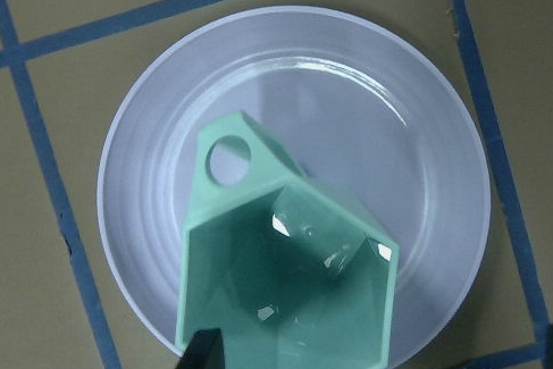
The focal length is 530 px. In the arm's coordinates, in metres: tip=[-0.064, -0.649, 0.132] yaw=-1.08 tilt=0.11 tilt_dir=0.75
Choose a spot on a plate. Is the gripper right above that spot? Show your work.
Plate: at (368, 116)
Spot straight below the gripper: (377, 305)
Gap right in the picture ≈ -0.001 m
Gap up in the picture ≈ 0.074 m
Picture right, in the arm's axes = (cos(yaw), sin(yaw)) = (cos(-1.08), sin(-1.08)) = (0.471, -0.882)
Picture up, in the arm's axes = (-sin(yaw), cos(yaw)) = (0.882, 0.471)
Move = gap right * picture right + gap up * picture up = -0.001 * (0.471, -0.882) + 0.074 * (0.882, 0.471) = (0.065, 0.036) m
Target = tip + move = (-0.064, -0.649) + (0.065, 0.036) = (0.001, -0.613) m
Length of the move = sqrt(0.065^2 + 0.036^2) = 0.074 m
Lined up (within 0.02 m)? 0.074 >= 0.02, so no
